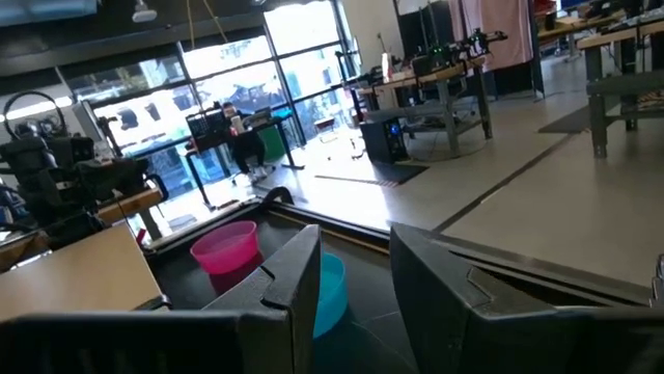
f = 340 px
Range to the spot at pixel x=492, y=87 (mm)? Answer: 3839 millimetres
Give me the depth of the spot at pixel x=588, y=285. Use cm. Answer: 29.3 centimetres
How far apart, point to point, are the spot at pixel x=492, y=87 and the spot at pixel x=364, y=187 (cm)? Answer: 223.9 centimetres
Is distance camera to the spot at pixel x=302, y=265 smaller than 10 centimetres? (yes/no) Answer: yes
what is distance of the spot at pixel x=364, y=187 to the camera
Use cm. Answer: 272.1 centimetres
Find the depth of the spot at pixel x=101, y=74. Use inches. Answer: 140.4 inches
